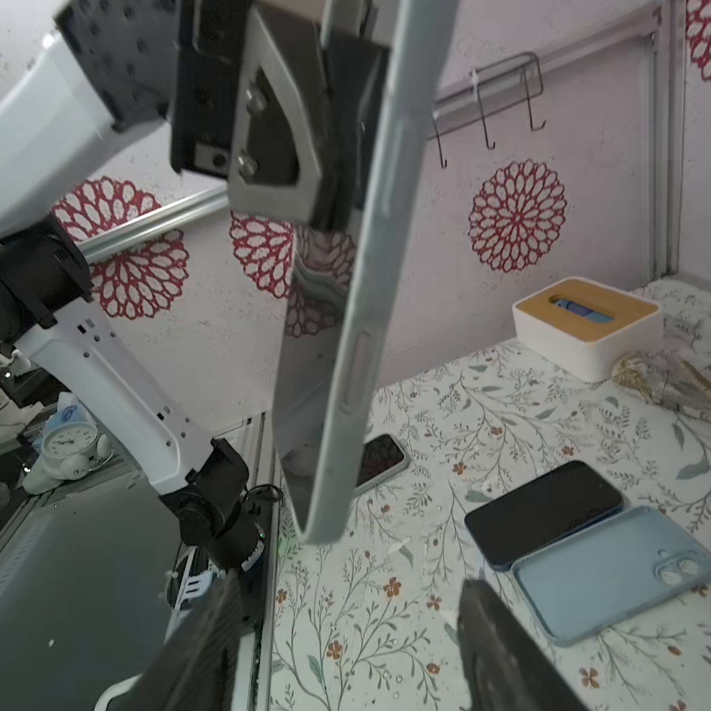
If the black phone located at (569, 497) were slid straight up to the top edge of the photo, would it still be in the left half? no
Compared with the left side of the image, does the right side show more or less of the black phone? more
